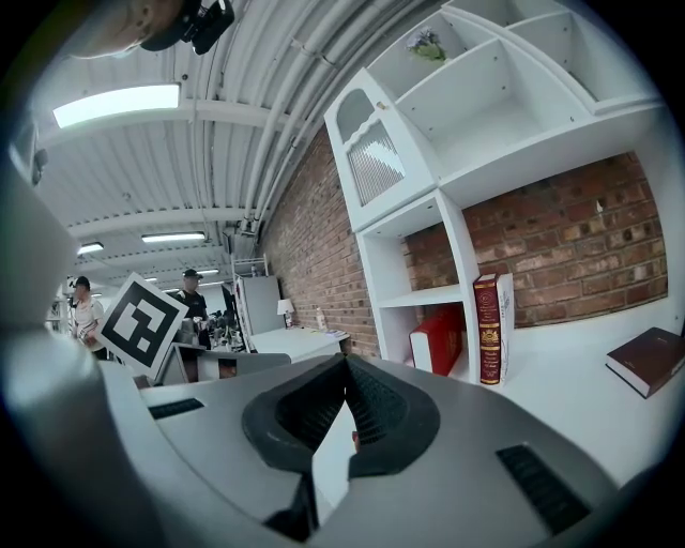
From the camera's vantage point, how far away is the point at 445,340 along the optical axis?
38.2 cm

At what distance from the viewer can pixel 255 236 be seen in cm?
294.2

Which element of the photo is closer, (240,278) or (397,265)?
(397,265)

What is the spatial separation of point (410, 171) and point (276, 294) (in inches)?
90.03

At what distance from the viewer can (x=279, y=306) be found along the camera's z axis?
1880mm

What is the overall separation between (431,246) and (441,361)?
451 millimetres

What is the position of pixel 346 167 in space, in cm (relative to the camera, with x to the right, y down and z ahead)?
(0.4, -38.4, 52.4)

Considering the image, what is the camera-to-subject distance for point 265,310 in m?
2.082

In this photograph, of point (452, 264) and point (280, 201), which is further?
point (280, 201)

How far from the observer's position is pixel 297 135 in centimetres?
122.9

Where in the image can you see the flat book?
(648, 360)

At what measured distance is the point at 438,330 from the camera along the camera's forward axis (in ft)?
1.185

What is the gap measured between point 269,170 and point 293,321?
1.883m

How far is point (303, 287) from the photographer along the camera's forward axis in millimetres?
1713

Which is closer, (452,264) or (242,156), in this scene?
(452,264)

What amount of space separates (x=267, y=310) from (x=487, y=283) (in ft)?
7.666

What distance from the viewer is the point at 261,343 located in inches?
53.55

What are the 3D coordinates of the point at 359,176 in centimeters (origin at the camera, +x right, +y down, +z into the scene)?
(4.6, -32.5, 49.1)
